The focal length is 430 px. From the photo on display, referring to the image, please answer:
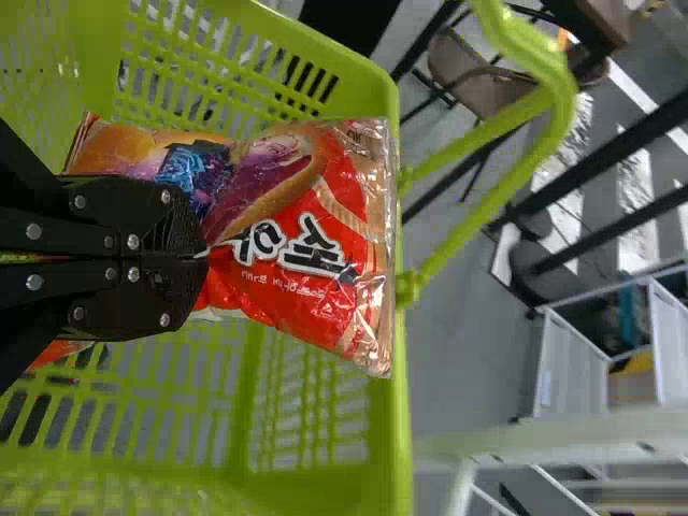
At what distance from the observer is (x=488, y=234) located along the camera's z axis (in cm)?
195.5

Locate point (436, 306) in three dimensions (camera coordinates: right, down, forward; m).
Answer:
(0.339, 0.198, 1.631)

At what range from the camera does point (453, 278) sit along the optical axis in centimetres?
173.2

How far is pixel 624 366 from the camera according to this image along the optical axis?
1777 millimetres

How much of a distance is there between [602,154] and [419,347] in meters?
1.02

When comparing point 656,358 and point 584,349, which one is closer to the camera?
point 656,358

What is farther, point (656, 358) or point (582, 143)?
point (582, 143)

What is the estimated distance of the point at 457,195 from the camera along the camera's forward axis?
6.567ft

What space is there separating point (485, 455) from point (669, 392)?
1.33 meters

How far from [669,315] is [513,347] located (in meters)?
0.54

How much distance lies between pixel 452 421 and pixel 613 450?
138.6 cm

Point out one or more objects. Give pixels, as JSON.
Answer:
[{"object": "red snack bag", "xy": [312, 258]}]

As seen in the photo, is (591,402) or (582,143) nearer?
(591,402)

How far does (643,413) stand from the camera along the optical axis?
6.46 inches

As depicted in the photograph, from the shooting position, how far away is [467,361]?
158.7cm

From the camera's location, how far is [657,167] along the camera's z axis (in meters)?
3.60

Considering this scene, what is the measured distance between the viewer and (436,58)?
61.10 inches

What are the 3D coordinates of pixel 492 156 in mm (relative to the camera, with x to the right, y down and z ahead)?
(787, -543, 2310)
